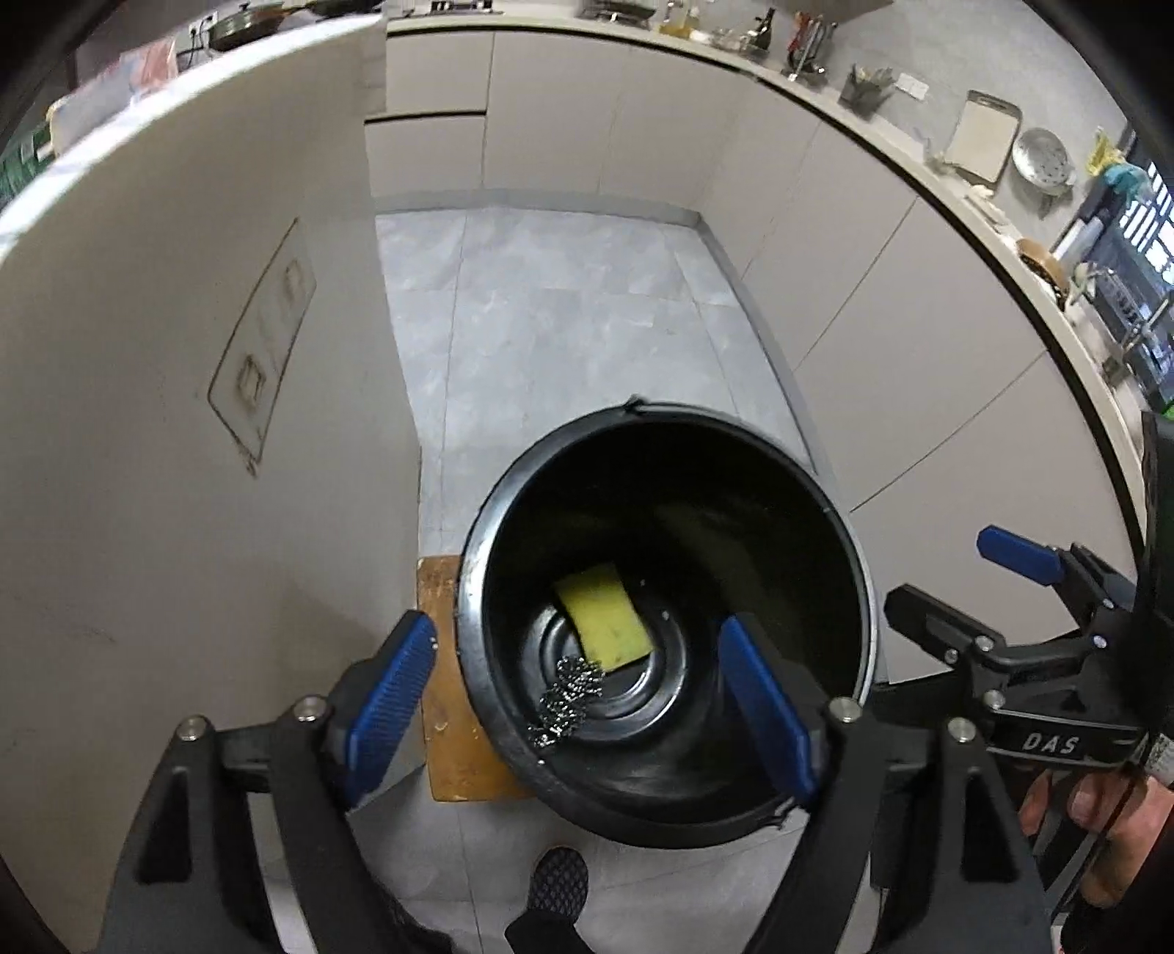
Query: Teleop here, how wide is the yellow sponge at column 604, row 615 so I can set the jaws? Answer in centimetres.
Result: 5.9
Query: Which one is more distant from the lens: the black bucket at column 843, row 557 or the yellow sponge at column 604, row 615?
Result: yellow sponge
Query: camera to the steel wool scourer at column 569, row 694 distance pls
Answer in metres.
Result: 0.370
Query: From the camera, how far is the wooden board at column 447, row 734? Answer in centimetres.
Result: 37.1
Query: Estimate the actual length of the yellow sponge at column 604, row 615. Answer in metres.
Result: 0.098
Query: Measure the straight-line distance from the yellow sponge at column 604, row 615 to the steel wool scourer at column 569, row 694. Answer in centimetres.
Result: 8.3
